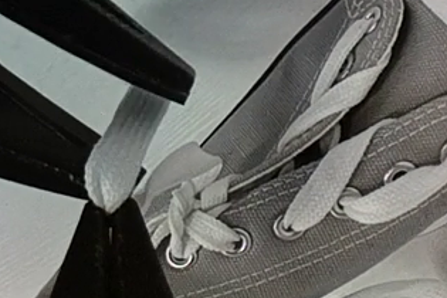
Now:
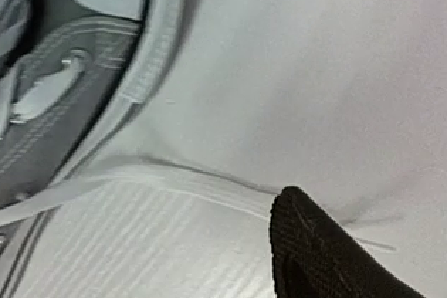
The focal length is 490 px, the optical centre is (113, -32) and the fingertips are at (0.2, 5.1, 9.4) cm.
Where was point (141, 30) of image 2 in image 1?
out of view
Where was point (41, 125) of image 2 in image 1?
[371, 229]
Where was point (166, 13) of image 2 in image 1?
out of view
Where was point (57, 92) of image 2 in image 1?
[420, 196]
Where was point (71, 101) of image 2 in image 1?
[424, 204]
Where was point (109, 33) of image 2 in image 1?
out of view
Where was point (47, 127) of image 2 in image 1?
[376, 232]
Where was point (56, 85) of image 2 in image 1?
[421, 185]
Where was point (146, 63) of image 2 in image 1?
out of view
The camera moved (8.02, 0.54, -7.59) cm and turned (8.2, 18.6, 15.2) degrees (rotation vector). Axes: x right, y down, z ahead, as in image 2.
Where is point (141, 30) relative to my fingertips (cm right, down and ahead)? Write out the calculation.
Match in image 1: out of view, so can't triangulate
Depth by eye: about 20.1 cm
Right of the camera = (x - centre x) * depth / focal length = (141 - 113) * 20.1 / 490 = 1.1 cm
Down from the camera = (y - centre y) * depth / focal length = (30 - (-32)) * 20.1 / 490 = 2.5 cm
Offset = (right, down, depth) - fingertips = (1.1, 2.5, 20.1) - (0.2, 5.1, 9.4) = (0.9, -2.6, 10.7) cm
Would closing now pinch that exact spot? no
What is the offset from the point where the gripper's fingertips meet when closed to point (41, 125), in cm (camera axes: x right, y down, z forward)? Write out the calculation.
Match in image 1: (371, 229)
Lens distortion: too large to triangulate
Depth by eye: about 19.1 cm
Right of the camera: about -2.9 cm
Down from the camera: about 6.4 cm
Offset = (right, down, depth) - fingertips = (-2.9, 6.4, 19.1) - (0.2, 5.1, 9.4) = (-3.1, 1.3, 9.7) cm
Would closing now pinch that exact spot? no
